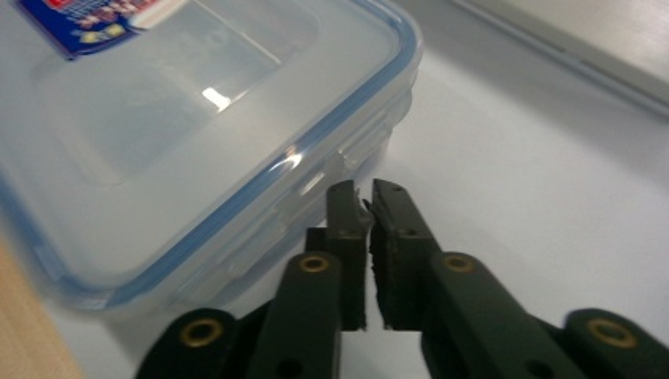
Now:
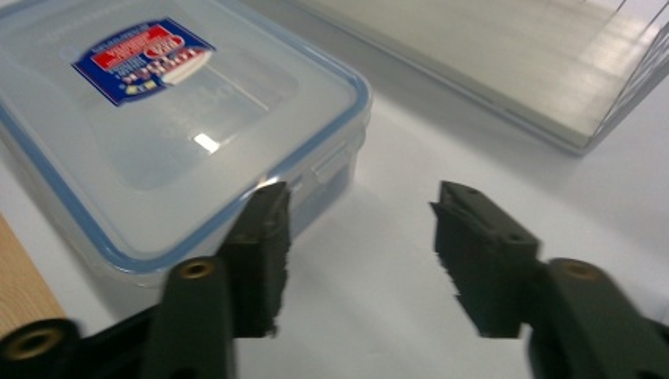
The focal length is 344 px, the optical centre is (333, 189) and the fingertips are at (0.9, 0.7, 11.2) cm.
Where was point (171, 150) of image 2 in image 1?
[146, 124]
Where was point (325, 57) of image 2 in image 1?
out of view
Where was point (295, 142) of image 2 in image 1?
[317, 112]
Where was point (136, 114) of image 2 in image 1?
[97, 72]
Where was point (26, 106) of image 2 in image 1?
out of view
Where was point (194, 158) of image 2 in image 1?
[179, 134]
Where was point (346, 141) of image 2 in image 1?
[385, 110]
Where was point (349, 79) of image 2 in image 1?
[390, 20]
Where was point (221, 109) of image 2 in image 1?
[215, 64]
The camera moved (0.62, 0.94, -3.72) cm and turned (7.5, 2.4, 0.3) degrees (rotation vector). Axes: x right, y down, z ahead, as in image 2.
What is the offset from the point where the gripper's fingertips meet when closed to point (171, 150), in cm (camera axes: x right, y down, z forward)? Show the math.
In image 1: (146, 124)
Lens distortion: small
Without the rotation = (146, 124) rotated by (-7.5, -2.4, -0.3) degrees = (130, 170)
Shift in x = 130 − 171 = -41 px
Pixels from centre = 130 − 333 = -203 px
Depth = (focal length × move right − pixels from centre × move ahead) ÷ shift = (344 × 0.62 − (-203) × (-3.72)) ÷ (-41) = (213.28 − 755.16) ÷ (-41) = -541.88 ÷ (-41) = 13.2 cm
Right of the camera = (x − centre x) × depth ÷ focal length = (171 − 333) × 13.2 ÷ 344 = -6.2 cm
Down from the camera = (y − centre y) × depth ÷ focal length = (150 − 189) × 13.2 ÷ 344 = -1.5 cm
From the fingertips = (right, down, depth) − fingertips = (-6.2, -1.5, 13.2) − (0.9, 0.7, 11.2) = (-7.1, -2.2, 2.0) cm
If I closed now, would that point be between the fingertips? no
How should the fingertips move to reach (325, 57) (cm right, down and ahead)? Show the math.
In image 1: out of view, so can't triangulate
Depth ≈ 15.9 cm
Right of the camera = (x − centre x) × depth ÷ focal length = (325 − 333) × 15.9 ÷ 344 = -0.4 cm
Down from the camera = (y − centre y) × depth ÷ focal length = (57 − 189) × 15.9 ÷ 344 = -6.1 cm
From the fingertips = (right, down, depth) − fingertips = (-0.4, -6.1, 15.9) − (0.9, 0.7, 11.2) = (-1.3, -6.8, 4.7) cm
If I closed now, would that point be between the fingertips? no
